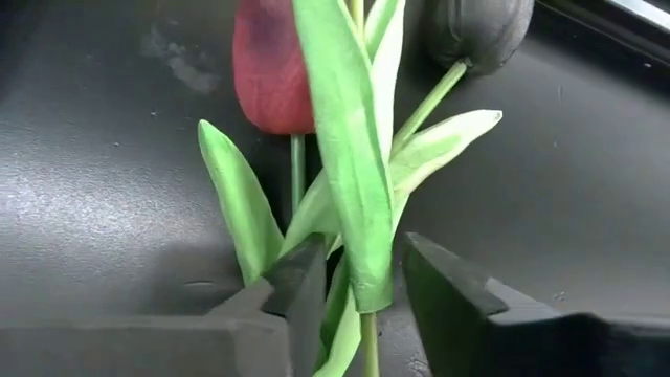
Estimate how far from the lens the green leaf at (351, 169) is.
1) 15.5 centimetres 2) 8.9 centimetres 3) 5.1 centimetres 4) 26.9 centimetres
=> 2) 8.9 centimetres
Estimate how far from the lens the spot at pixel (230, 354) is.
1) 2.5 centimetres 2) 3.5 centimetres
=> 2) 3.5 centimetres
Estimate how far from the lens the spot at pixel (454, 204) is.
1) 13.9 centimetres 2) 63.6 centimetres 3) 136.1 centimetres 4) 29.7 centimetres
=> 1) 13.9 centimetres
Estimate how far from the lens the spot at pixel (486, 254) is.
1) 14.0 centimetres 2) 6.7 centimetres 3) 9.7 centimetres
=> 1) 14.0 centimetres
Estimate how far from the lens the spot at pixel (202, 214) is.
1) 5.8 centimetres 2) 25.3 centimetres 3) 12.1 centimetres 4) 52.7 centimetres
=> 3) 12.1 centimetres
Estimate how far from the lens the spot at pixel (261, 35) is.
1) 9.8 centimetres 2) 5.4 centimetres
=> 1) 9.8 centimetres
